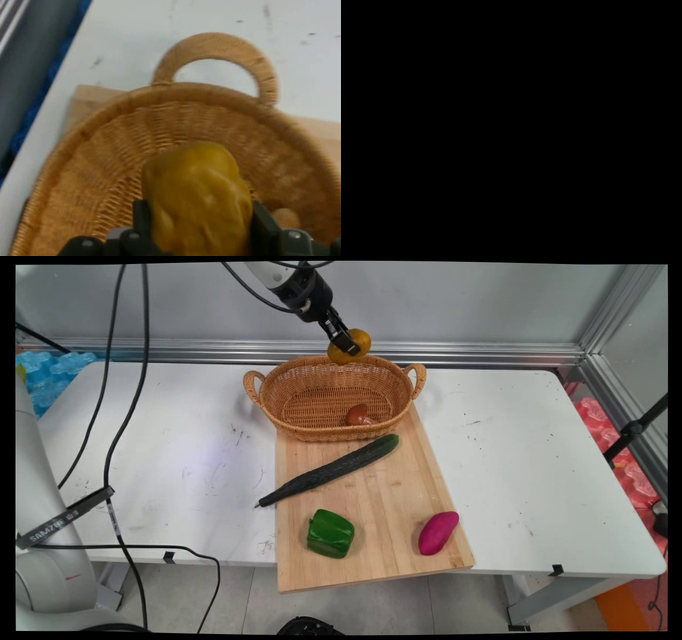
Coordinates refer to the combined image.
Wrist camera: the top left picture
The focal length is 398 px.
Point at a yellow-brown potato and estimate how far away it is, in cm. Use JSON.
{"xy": [200, 208], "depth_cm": 15.7}
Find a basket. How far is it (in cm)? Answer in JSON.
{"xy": [84, 188], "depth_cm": 37.8}
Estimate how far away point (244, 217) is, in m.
0.160
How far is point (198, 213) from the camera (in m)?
0.156
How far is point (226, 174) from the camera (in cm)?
16.6
